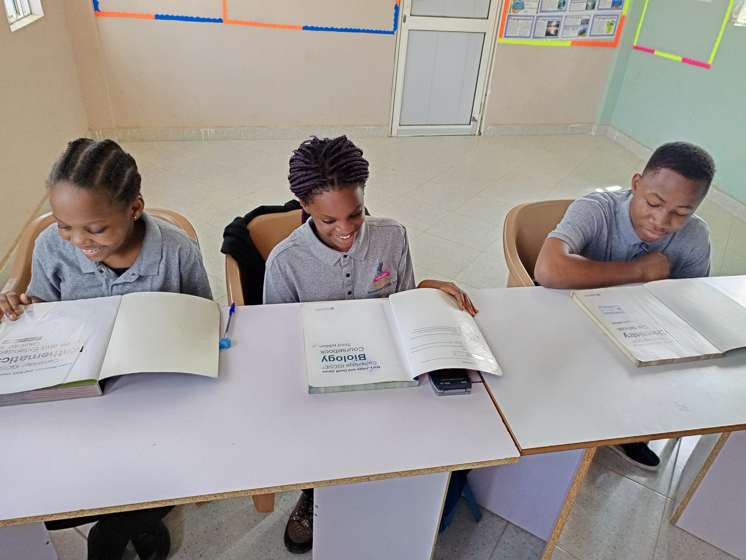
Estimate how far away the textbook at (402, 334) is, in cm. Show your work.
Endpoints: (304, 351), (479, 329)
True size ≈ 38.6 cm
Size in the image = √((479 − 304)² + (351 − 329)²) = 176 px
Focal length ≈ 540 px
Distance from the camera = focal length × true size ÷ size in the image = 540 × 38.6 ÷ 176 = 118.4 cm
